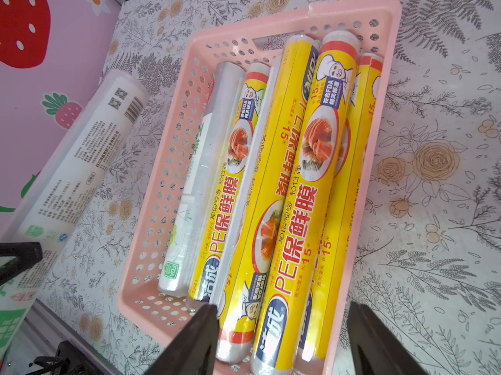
How far off is the pink basket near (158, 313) from the hand's fingertips? That's about 23.4 centimetres.
